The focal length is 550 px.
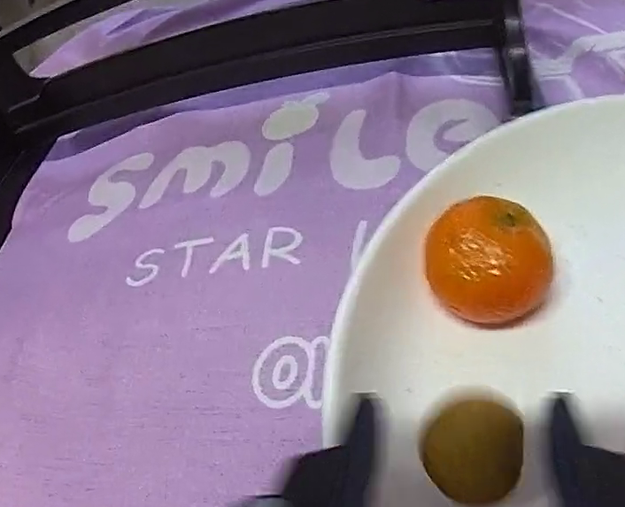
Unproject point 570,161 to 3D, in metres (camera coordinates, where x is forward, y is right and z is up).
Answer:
(0.197, 0.101, 0.038)

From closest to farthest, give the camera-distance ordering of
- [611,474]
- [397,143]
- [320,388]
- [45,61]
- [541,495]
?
[611,474] < [541,495] < [320,388] < [397,143] < [45,61]

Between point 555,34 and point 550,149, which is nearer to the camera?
point 550,149

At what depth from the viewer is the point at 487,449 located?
108mm

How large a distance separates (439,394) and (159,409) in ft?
0.347

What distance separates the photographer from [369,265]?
0.568ft

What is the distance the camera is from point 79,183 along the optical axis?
0.331m

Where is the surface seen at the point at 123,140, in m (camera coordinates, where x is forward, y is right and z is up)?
(0.345, -0.129, 0.074)

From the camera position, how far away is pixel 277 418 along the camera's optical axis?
0.182 m

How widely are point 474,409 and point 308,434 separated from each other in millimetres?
76

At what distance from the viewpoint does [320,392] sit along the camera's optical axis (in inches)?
7.25

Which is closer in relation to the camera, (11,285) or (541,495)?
(541,495)

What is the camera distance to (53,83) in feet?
1.078

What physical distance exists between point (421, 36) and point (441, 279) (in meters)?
0.154

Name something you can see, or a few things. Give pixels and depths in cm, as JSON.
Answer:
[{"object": "black wooden stand", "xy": [257, 49], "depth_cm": 29.0}, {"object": "greenish-brown fruit", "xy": [474, 451], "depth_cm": 10.8}]

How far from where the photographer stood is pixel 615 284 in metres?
0.171

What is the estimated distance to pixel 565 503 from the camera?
7.6 cm

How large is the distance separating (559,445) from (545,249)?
8.7 centimetres
